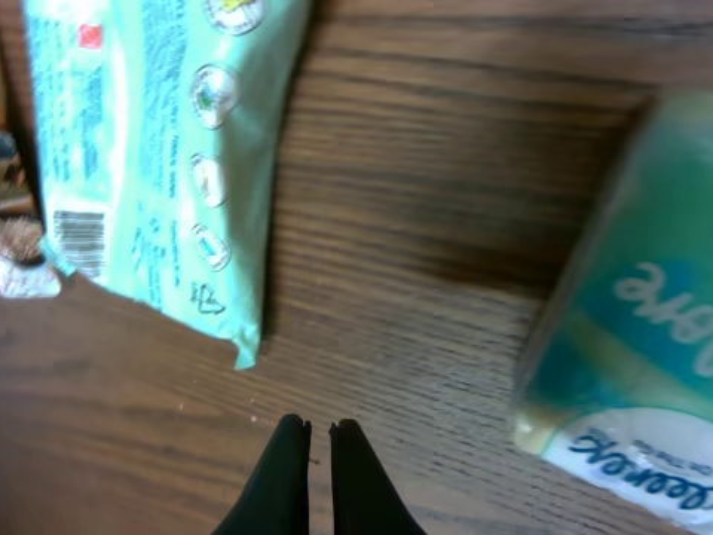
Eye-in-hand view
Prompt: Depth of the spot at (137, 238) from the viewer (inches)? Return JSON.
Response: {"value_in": 5.1}

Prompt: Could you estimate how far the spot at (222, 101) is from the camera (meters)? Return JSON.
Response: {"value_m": 0.098}

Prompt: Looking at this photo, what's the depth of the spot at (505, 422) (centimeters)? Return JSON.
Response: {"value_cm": 12.8}

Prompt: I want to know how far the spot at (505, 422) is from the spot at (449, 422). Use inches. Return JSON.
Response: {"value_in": 0.6}

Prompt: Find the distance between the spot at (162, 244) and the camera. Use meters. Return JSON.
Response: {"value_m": 0.124}

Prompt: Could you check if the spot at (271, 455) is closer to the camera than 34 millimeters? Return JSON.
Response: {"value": false}

